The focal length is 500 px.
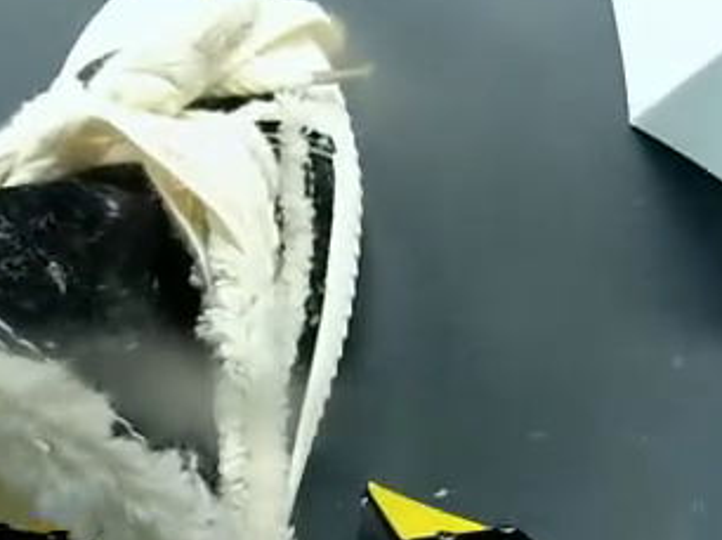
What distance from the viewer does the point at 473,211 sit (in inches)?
6.95

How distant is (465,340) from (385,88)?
96mm

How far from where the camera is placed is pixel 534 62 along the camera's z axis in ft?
0.651

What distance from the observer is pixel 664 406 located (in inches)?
7.04

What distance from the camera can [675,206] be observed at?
7.86 inches

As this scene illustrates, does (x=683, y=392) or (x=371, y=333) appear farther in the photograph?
(x=683, y=392)

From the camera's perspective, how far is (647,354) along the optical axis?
7.13 inches

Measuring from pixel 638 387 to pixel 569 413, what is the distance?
3.7 cm

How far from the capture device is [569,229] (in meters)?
0.184

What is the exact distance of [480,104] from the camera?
0.187m

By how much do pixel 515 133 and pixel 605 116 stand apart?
5.4 centimetres

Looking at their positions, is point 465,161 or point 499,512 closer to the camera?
point 499,512

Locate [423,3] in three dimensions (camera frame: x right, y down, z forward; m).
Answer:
(0.032, -0.115, 0.194)

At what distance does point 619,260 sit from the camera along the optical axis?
0.186m

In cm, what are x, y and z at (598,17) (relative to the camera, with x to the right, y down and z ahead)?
(12.9, -13.1, 21.6)

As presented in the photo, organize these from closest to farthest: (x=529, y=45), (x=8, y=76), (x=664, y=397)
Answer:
1. (x=8, y=76)
2. (x=664, y=397)
3. (x=529, y=45)

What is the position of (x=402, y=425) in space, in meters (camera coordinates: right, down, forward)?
(0.014, 0.050, 0.157)

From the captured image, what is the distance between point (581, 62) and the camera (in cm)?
20.5

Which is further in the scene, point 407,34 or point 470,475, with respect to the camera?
point 407,34

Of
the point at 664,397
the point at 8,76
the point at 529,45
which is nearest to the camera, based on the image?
the point at 8,76

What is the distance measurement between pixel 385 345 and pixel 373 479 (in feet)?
0.144

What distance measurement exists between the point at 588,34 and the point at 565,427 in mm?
182

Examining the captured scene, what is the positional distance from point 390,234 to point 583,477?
117 millimetres
